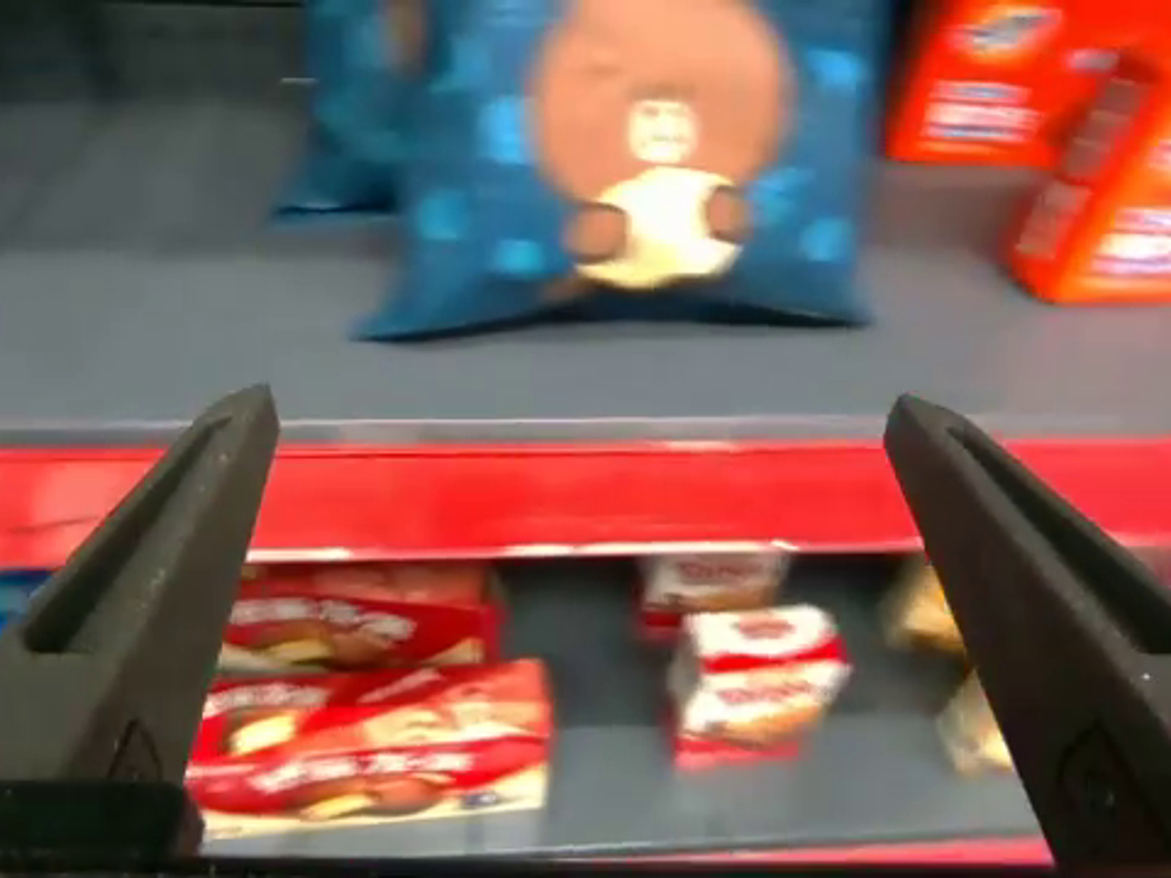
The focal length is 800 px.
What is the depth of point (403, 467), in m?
0.26
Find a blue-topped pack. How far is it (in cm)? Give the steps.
Location: (635, 174)
Endpoints: (408, 169), (864, 169)
Span in the image = 864 - 408 = 456 px
Physical span ≈ 15.5 cm
Distance = focal length × physical span / span in the image = 800 × 15.5 / 456 = 27.2 cm
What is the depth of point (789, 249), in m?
0.27
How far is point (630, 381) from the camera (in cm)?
28.0
